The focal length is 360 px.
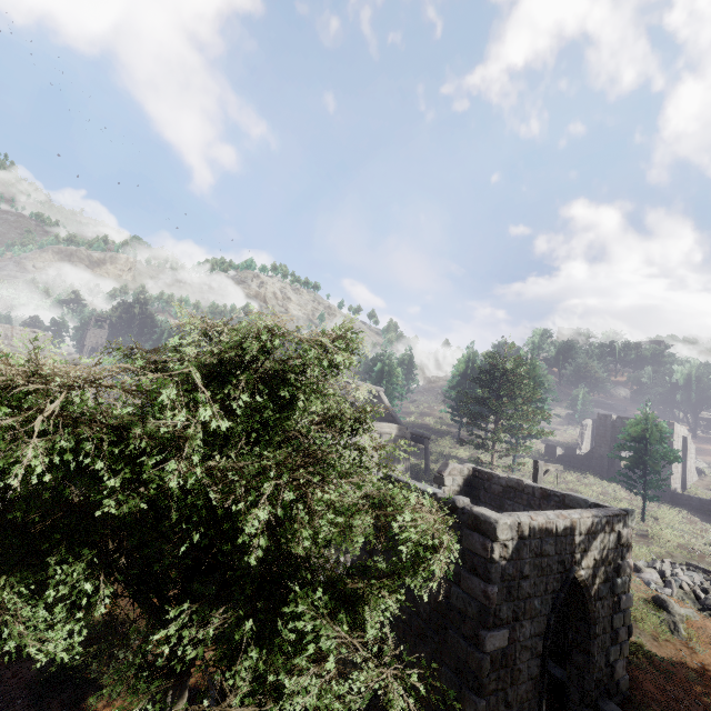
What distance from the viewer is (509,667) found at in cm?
735

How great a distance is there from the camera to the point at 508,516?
25.4ft

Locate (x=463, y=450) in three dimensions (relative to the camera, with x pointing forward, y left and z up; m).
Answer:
(39.12, -11.92, -10.45)

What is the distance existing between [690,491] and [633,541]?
22.6 meters

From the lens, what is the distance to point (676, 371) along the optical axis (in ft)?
192

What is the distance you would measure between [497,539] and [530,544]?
1209 mm

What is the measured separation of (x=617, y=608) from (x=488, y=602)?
5367 millimetres

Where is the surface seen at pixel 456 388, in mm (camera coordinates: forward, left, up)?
(42094, -11905, -3881)

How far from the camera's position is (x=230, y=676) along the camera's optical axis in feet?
13.2

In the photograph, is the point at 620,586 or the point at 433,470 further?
the point at 433,470

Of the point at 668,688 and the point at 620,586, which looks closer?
the point at 620,586

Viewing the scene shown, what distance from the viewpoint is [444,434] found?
4781 centimetres

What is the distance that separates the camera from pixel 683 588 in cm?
1555

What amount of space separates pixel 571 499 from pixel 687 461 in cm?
3401

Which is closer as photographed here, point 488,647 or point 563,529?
point 488,647

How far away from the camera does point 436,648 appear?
7992 millimetres

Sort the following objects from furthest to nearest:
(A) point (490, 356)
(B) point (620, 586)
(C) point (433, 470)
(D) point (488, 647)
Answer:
(C) point (433, 470) → (A) point (490, 356) → (B) point (620, 586) → (D) point (488, 647)

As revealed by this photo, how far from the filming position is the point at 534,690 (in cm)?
772

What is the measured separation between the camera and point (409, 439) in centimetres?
2691

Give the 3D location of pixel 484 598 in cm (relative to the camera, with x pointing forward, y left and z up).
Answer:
(714, -260, -488)

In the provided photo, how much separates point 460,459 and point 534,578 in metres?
28.9

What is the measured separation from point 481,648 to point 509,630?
2.70ft

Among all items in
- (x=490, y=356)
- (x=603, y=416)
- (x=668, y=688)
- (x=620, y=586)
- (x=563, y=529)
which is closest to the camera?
(x=563, y=529)
